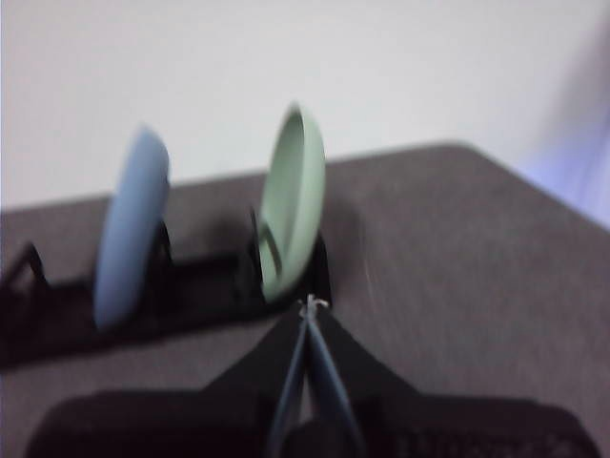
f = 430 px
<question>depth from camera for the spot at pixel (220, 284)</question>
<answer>Somewhere near 48.3 cm.</answer>
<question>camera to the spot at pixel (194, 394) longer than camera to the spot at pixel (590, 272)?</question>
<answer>Nope</answer>
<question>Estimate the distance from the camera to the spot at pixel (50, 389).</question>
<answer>37.4 cm, roughly.</answer>
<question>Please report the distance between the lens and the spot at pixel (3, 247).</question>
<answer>The depth is 61.4 cm.</answer>
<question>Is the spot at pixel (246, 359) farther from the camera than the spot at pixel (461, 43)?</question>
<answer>Nope</answer>
